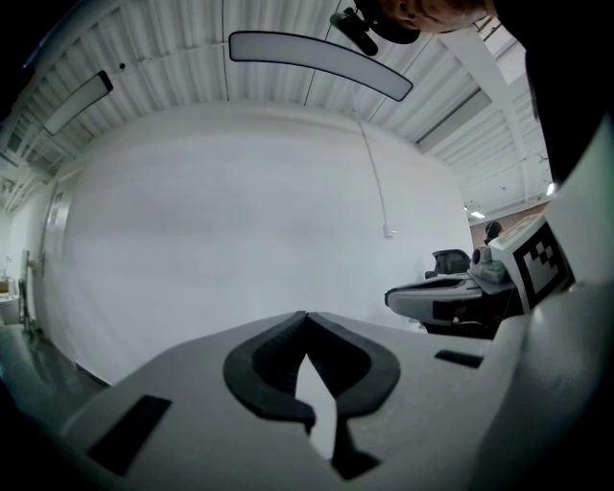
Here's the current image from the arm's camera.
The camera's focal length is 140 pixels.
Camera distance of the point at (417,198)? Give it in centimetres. Close to 119.7 centimetres.
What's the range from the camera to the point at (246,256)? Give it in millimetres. Estimated at 748 millimetres.
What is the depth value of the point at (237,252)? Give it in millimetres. Maybe 742 millimetres.
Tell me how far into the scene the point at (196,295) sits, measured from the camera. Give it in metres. The camera is 0.640 metres from the point at (196,295).
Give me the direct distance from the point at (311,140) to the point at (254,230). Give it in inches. My estimate is 34.6 inches.
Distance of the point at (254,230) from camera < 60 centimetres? Nope.
